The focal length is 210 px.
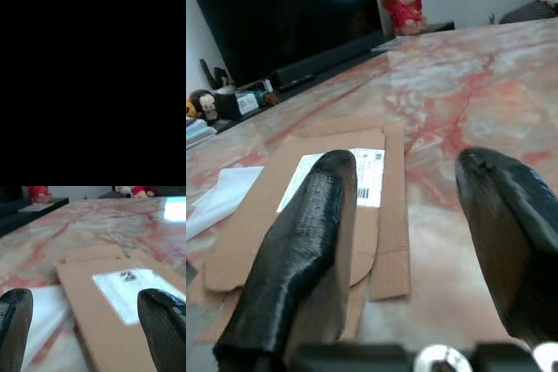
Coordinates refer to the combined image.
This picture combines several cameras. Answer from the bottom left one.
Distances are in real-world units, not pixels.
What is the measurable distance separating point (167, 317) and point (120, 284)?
207 mm

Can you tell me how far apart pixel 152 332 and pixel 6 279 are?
0.307m

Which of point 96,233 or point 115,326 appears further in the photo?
point 96,233

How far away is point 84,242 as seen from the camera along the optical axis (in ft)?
1.547

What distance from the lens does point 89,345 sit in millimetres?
194

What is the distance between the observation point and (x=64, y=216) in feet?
2.307

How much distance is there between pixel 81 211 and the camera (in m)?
0.762

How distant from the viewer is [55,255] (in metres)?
0.420

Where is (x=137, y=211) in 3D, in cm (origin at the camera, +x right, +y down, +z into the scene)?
(13.9, -21.9, 70.0)

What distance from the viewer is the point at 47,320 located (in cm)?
24.1

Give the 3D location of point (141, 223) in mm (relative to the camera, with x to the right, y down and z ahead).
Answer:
(126, -147, 573)

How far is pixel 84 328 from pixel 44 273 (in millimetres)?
172

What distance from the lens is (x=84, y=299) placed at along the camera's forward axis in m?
0.257

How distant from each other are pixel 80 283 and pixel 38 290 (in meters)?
0.063

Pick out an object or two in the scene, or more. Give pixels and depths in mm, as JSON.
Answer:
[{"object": "white paper scrap", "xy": [43, 311], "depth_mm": 257}]

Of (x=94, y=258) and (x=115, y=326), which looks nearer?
(x=115, y=326)

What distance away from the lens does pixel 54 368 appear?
188 mm

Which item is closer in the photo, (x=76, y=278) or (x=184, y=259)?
(x=76, y=278)
